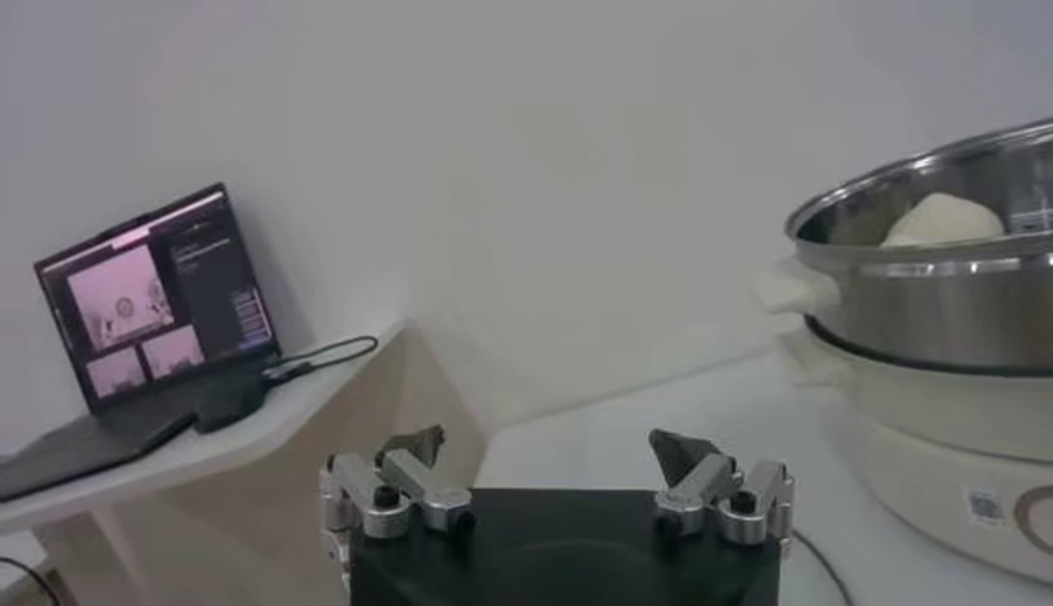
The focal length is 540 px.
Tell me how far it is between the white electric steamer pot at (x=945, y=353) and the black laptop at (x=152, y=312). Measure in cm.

~90 cm

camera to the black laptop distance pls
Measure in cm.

~77 cm

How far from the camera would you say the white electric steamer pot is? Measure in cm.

~29 cm

